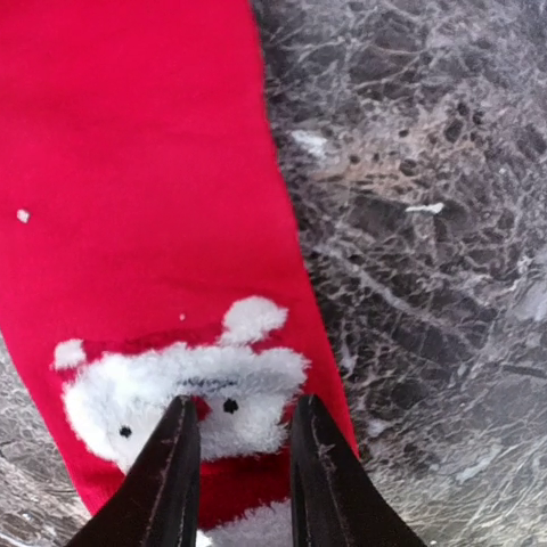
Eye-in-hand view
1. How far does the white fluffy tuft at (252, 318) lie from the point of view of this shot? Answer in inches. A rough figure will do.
approximately 3 in
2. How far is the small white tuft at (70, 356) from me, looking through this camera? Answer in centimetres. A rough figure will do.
approximately 9 cm
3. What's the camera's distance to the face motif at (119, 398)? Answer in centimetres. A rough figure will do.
approximately 9 cm
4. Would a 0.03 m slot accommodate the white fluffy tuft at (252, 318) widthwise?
yes
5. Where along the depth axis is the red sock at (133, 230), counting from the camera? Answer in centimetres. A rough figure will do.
approximately 8 cm
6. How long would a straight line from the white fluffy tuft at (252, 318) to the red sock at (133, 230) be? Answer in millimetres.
approximately 31 mm
